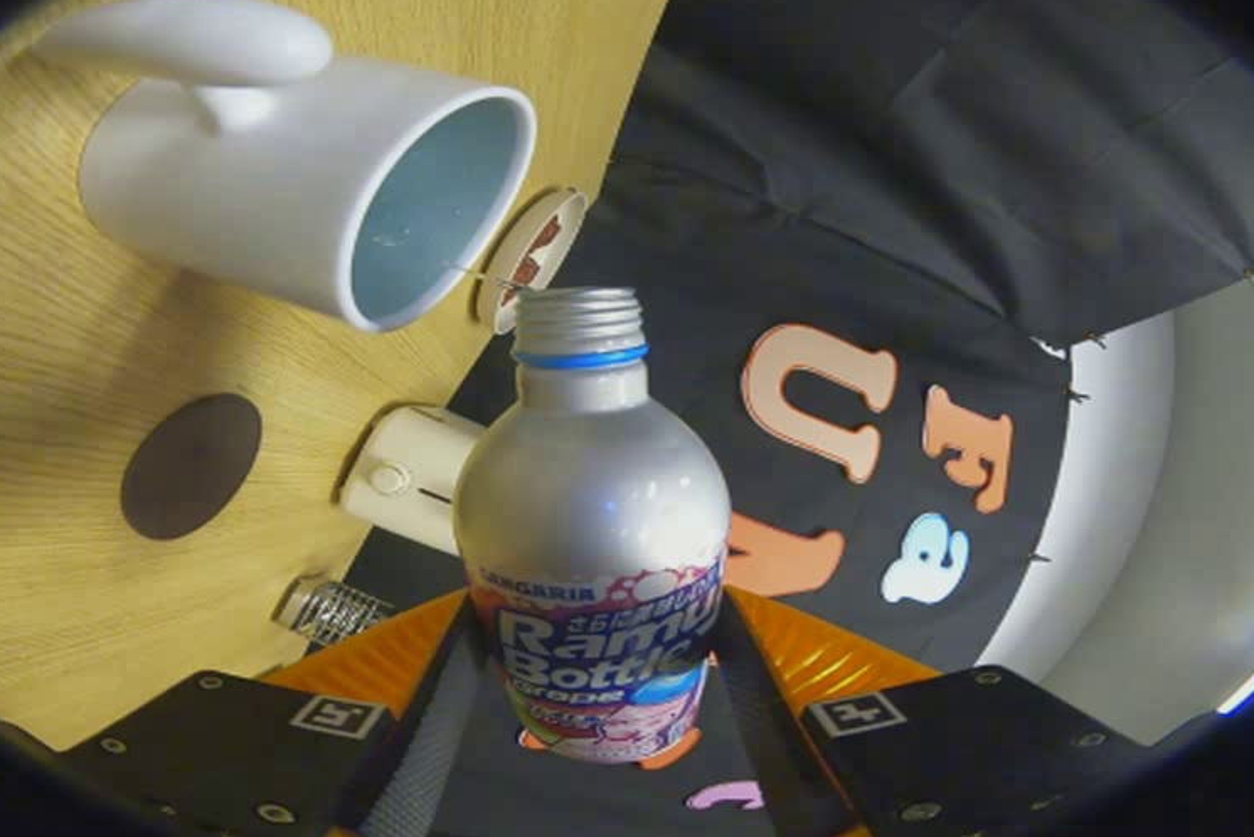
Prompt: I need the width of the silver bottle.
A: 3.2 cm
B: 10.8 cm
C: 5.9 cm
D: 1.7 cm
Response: C: 5.9 cm

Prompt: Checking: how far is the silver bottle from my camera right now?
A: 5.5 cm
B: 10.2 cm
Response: B: 10.2 cm

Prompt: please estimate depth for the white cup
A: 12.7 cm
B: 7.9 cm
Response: B: 7.9 cm

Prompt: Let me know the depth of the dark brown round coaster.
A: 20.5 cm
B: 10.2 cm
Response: A: 20.5 cm

